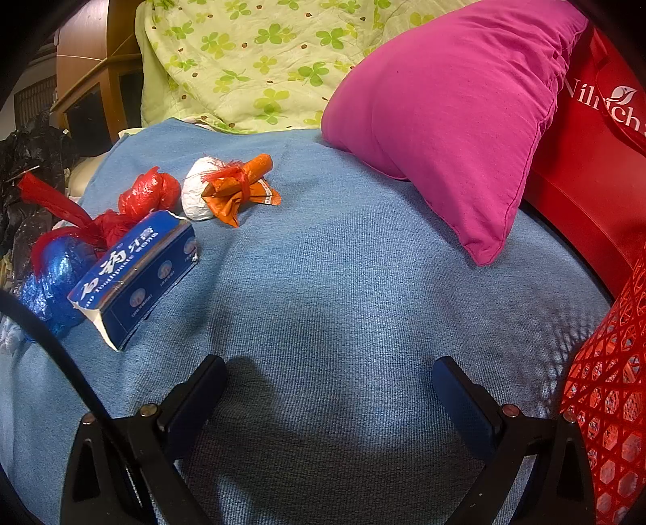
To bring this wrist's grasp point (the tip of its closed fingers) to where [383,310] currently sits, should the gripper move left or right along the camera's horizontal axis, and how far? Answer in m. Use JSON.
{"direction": "right", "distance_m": 0.029}

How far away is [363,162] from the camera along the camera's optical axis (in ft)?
0.849

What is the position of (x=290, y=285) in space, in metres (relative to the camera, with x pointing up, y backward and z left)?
(0.000, -0.140, 0.021)

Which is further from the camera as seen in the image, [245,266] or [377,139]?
[377,139]

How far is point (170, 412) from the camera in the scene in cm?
6.0

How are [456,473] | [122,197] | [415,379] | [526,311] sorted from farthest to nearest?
[122,197] → [526,311] → [415,379] → [456,473]

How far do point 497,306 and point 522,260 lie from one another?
7.1cm

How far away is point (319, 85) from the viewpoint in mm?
549

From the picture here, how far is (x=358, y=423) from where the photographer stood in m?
0.090

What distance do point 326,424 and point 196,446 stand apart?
5.8 centimetres

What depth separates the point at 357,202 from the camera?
197 millimetres

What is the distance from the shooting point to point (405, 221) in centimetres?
18.2

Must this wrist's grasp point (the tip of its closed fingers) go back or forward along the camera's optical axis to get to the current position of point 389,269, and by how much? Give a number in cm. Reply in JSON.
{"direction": "forward", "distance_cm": 2.1}

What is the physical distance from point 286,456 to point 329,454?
1.7 cm

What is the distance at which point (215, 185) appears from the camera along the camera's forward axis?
160mm

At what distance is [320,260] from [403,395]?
9.2cm

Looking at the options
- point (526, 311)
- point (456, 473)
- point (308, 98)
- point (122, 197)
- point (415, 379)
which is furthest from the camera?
point (308, 98)

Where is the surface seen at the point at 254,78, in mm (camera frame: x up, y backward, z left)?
(628, -533, 221)

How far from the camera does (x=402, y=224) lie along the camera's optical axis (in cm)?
17.9

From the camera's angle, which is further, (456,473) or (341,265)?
(341,265)

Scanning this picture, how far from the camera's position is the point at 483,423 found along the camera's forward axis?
2.28 inches

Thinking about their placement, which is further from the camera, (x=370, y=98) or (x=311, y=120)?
(x=311, y=120)

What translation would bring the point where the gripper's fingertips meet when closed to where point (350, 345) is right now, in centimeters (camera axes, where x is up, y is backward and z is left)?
(0.8, 1.4, -1.0)

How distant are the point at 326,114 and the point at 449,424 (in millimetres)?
401

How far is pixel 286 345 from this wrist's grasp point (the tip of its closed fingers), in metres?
0.026

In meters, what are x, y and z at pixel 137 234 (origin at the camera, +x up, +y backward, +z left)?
(0.033, -0.122, 0.121)

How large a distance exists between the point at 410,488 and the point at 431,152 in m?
0.199
